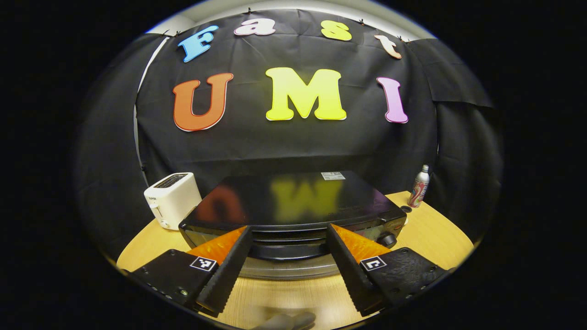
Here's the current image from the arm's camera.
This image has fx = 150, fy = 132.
* **depth reading for the white toaster located at (172, 200):** 28 centimetres
* **the surface at (361, 192) camera range:** 21 centimetres
* **the black electric oven located at (293, 201) camera range:** 20 centimetres
* **farthest of the surface at (372, 207) and the surface at (222, 183):** The surface at (222, 183)
* **the surface at (308, 118) camera depth:** 53 centimetres
